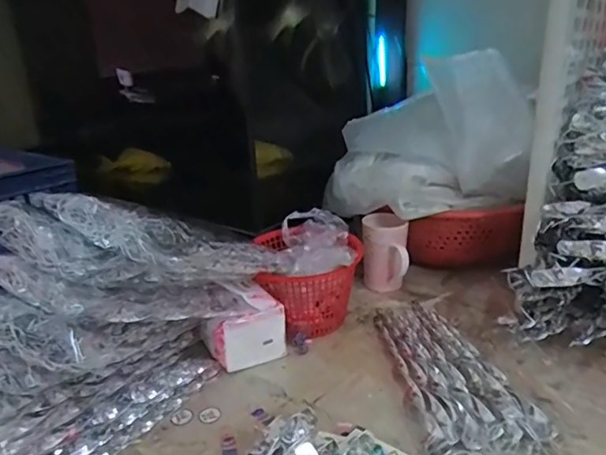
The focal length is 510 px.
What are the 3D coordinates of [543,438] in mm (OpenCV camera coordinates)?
(263, 230, 555)

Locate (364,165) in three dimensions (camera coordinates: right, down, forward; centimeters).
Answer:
(12.4, -12.4, 101.1)

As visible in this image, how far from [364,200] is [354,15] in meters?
0.486

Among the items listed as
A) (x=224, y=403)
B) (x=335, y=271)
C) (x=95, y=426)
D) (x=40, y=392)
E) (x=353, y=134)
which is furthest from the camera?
(x=353, y=134)

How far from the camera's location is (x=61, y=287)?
1.660 feet

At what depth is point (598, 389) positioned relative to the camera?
64.3 cm

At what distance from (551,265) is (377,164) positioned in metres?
0.408

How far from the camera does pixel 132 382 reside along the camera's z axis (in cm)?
61.5

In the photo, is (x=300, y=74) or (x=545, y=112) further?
(x=300, y=74)

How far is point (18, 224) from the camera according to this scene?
541mm

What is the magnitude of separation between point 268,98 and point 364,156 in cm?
37.5

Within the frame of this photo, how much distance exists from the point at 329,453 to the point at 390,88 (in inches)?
40.90

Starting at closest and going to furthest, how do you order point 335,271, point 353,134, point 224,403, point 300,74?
point 224,403
point 335,271
point 353,134
point 300,74

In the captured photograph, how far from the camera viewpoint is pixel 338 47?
47.90 inches

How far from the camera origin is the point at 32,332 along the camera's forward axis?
485mm

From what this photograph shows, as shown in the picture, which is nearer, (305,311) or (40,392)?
(40,392)

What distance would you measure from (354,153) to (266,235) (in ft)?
1.031

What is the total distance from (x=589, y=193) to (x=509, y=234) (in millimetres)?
193

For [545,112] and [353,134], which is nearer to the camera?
[545,112]

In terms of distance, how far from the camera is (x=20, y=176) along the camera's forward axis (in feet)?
3.713

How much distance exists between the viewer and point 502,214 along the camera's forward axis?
87.3 cm

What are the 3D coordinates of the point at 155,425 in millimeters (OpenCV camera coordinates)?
(-177, 238, 610)

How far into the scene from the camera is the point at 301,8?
117.5cm
